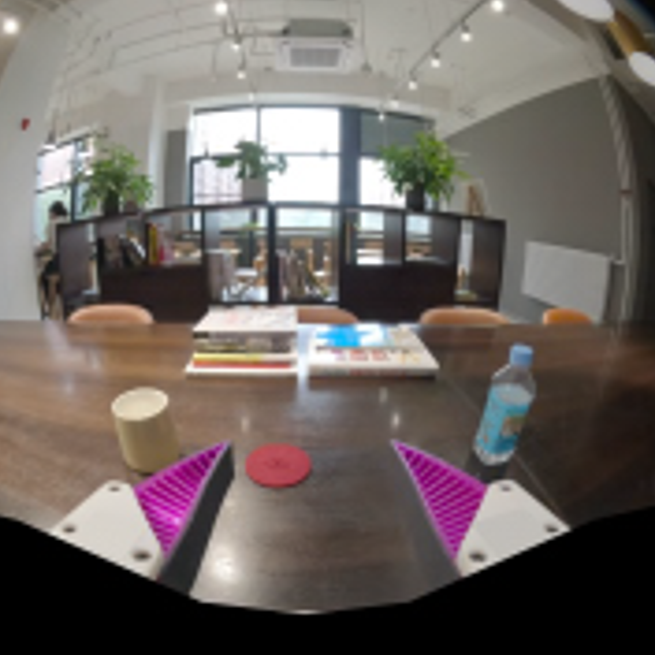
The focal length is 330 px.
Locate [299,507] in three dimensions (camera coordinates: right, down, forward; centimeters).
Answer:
(-2.9, 21.0, 33.6)

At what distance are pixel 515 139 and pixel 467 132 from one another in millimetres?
1531

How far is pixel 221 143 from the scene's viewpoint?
18.247ft

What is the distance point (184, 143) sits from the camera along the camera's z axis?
211.37 inches

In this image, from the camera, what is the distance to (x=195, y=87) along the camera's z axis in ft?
15.333

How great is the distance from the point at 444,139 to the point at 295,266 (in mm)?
5821

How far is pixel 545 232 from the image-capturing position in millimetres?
3315

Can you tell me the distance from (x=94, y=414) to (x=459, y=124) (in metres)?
6.630

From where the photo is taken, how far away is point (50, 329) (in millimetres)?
863

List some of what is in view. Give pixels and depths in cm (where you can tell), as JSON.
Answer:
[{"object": "clear plastic water bottle", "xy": [507, 403]}, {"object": "pale cup", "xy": [143, 426], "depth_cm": 33.6}, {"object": "brown wooden table", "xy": [299, 530], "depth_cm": 30.3}, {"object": "flat red coaster", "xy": [280, 467], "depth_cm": 40.0}]

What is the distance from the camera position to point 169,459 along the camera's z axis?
369 mm

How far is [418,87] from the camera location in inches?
192.16

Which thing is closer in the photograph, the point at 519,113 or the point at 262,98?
the point at 519,113

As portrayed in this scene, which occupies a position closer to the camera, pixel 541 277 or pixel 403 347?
pixel 403 347

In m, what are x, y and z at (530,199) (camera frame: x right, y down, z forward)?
(2.767, -1.688, 3.486)

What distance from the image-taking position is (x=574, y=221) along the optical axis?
271.1cm

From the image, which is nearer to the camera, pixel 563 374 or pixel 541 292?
pixel 563 374

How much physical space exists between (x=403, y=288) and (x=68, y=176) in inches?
291.32
